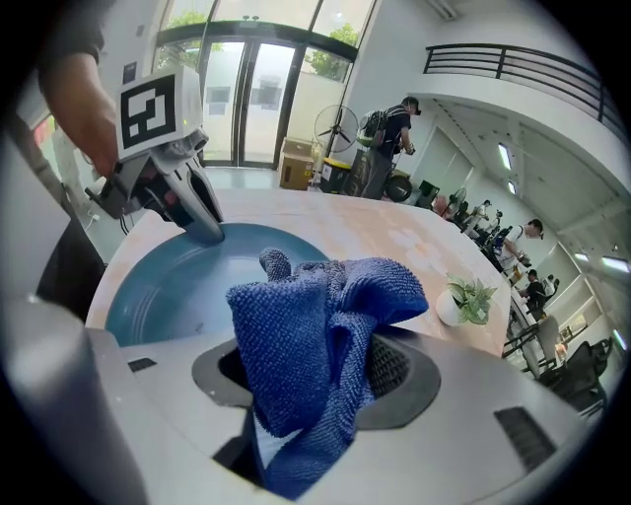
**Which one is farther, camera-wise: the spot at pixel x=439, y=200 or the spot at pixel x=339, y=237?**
The spot at pixel x=439, y=200.

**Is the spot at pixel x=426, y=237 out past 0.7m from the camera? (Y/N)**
N.

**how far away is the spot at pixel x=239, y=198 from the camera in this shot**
0.314m.

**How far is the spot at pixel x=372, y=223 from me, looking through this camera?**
0.374m.

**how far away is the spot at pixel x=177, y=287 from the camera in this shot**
0.119m.

